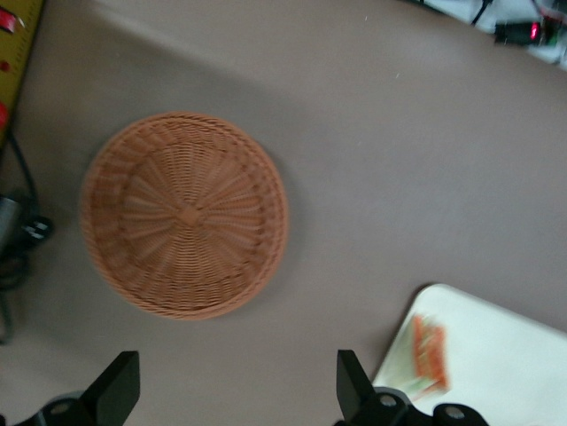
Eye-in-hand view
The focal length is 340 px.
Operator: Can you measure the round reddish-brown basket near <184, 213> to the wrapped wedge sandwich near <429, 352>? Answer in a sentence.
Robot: The 3D distance between the round reddish-brown basket near <184, 213> and the wrapped wedge sandwich near <429, 352> comes to 0.444 metres.
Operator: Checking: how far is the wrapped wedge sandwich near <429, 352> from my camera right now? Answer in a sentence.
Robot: The wrapped wedge sandwich near <429, 352> lies at roughly 0.548 metres from the camera.
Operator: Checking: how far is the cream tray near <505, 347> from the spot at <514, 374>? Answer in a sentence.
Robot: The straight-line distance between the cream tray near <505, 347> and the spot at <514, 374> is 0.049 metres.
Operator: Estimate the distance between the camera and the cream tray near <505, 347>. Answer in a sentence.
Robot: The z-distance from the camera to the cream tray near <505, 347> is 0.554 metres.
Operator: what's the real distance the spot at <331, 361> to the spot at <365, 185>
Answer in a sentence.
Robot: A straight line from the spot at <331, 361> to the spot at <365, 185> would be 0.291 metres long.
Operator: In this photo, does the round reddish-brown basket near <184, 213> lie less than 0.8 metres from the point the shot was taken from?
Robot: yes
